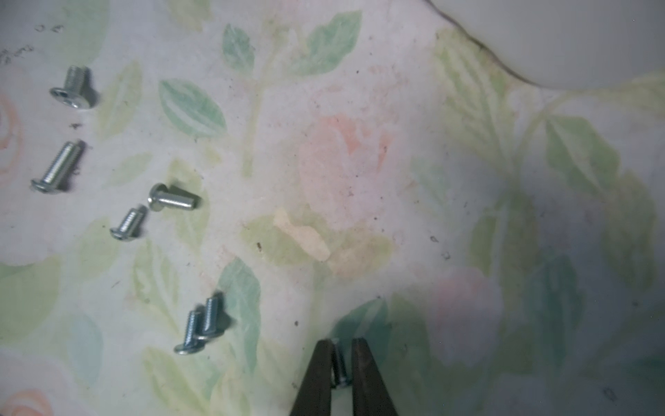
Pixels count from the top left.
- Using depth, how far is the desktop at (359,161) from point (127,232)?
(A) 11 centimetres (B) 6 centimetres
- A
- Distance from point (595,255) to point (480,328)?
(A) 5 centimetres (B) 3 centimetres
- A
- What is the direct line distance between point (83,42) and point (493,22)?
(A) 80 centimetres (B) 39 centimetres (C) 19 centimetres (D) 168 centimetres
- C
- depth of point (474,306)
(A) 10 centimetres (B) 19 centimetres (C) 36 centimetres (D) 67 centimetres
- A
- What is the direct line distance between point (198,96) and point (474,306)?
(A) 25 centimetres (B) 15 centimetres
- B
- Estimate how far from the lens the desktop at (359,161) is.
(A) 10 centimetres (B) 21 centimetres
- A
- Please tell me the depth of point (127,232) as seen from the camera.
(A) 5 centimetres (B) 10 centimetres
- B
